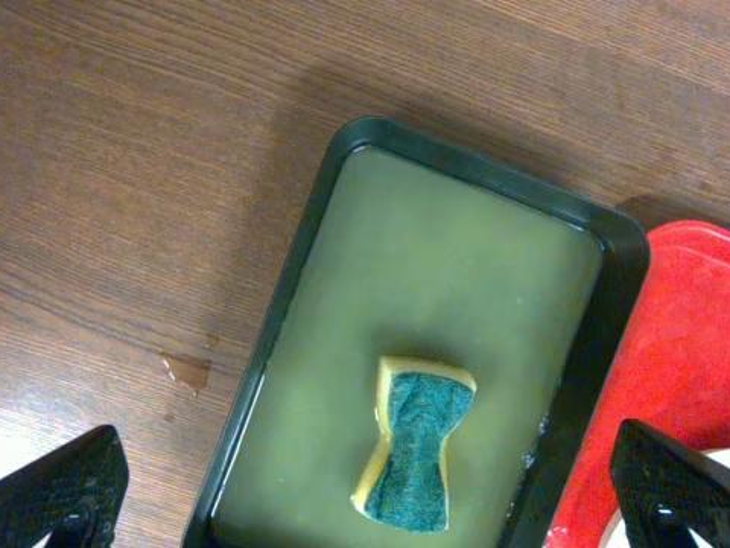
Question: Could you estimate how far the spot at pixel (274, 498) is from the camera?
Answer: approx. 30.0 cm

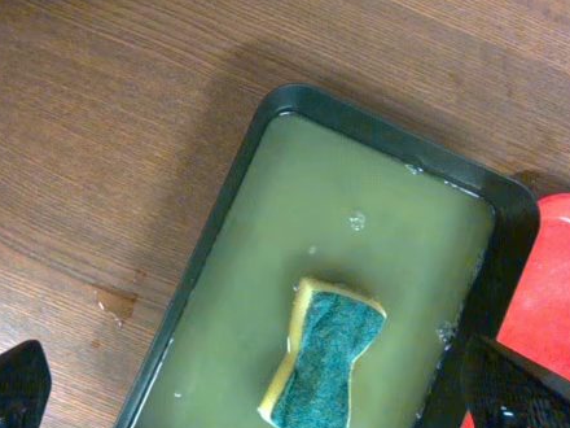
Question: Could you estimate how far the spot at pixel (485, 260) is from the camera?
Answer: approx. 29.8 cm

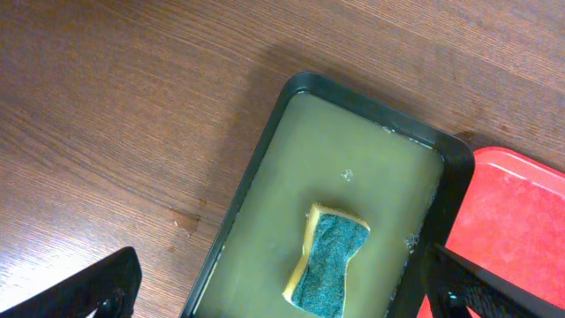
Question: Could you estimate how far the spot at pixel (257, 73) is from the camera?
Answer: approx. 29.7 cm

